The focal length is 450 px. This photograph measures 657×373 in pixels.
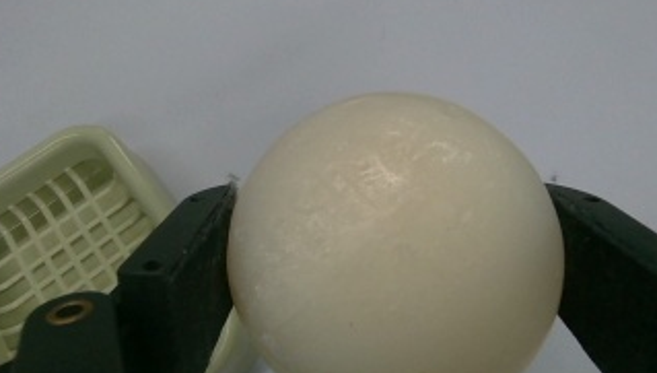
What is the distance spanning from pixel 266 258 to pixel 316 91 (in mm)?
161

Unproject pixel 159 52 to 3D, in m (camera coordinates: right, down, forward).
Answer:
(-0.092, -0.073, 0.245)

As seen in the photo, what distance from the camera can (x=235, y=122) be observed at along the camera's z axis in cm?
22.3

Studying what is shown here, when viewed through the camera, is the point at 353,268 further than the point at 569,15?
No

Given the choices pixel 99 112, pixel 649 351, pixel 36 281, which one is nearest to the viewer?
pixel 649 351

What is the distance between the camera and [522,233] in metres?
0.077

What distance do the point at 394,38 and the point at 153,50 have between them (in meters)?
0.131

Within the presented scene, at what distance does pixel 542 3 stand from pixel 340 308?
23.7cm

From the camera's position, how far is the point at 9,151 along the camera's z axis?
22.5cm

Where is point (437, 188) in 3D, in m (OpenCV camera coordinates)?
(0.018, 0.000, 0.075)

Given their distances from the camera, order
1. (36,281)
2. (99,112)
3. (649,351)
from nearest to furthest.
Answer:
1. (649,351)
2. (36,281)
3. (99,112)

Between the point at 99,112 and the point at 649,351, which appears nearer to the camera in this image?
the point at 649,351

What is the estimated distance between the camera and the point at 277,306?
0.251ft

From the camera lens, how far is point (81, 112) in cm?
23.2

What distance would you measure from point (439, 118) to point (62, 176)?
175 millimetres

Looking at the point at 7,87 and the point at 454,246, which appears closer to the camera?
the point at 454,246

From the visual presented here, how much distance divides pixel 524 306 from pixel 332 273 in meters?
0.034

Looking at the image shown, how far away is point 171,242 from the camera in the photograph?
2.99 inches

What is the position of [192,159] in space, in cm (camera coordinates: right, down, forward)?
(-6.5, -1.3, 21.6)

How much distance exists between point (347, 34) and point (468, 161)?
182 mm

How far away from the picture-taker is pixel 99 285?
17.7 cm

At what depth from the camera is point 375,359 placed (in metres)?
0.072

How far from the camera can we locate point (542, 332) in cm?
7.9
